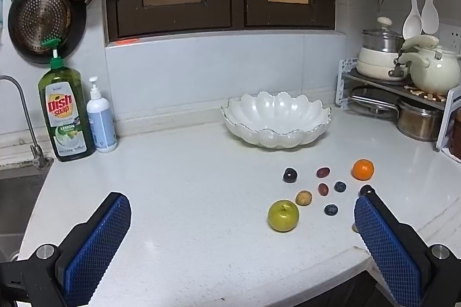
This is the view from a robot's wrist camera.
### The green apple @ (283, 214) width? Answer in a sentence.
From the image, the width of the green apple @ (283, 214) is estimated at 47 mm.

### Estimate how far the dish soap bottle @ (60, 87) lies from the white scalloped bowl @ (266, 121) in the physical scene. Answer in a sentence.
The white scalloped bowl @ (266, 121) and the dish soap bottle @ (60, 87) sit about 559 mm from each other.

